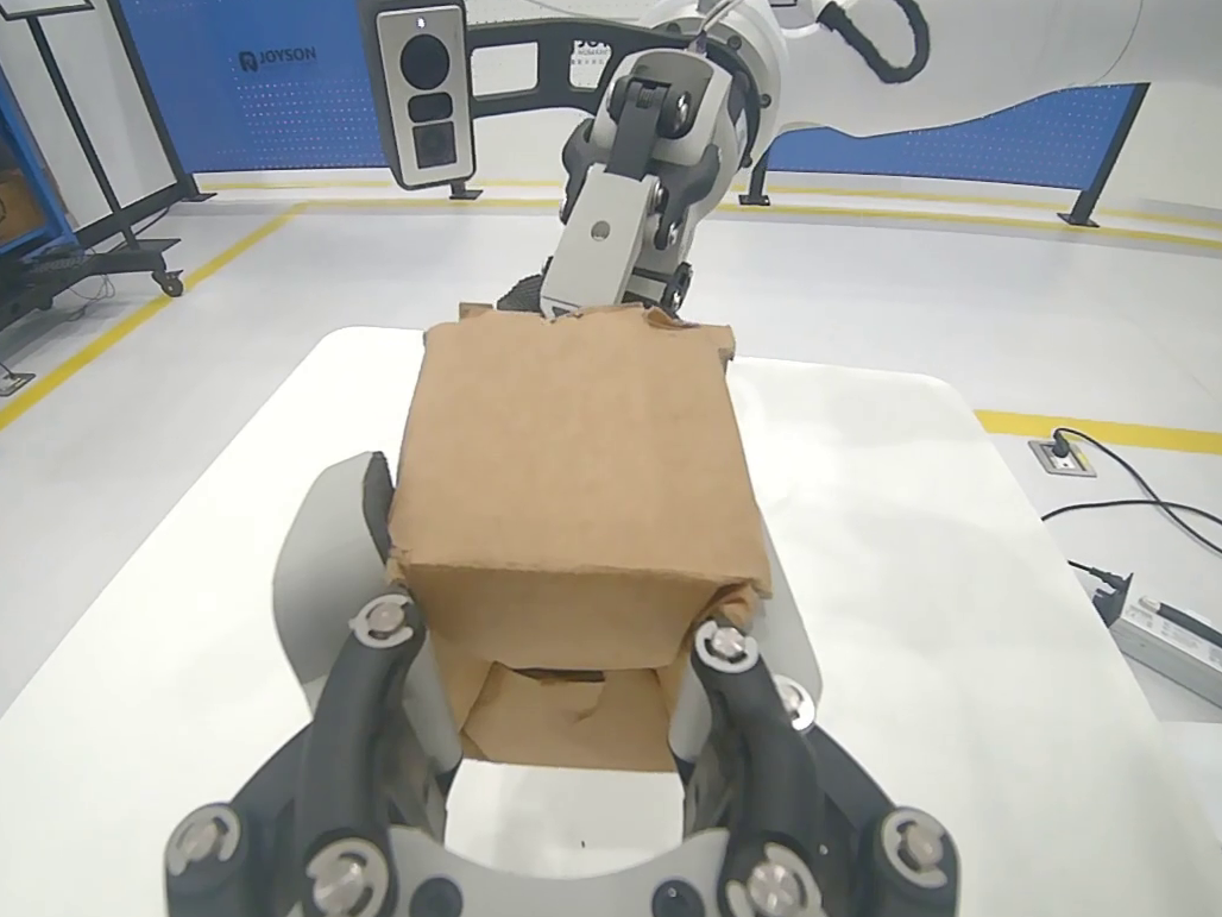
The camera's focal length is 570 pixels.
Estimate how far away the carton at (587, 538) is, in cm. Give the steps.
True span: about 6.4 cm
Edge pixels: (391, 538), (762, 538)
Span in the image = 762 - 391 = 371 px
Depth = focal length * true span / span in the image = 570 * 6.4 / 371 = 9.8 cm
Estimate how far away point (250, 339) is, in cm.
179.7
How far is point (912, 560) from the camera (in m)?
0.350
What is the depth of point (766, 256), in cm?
218.4
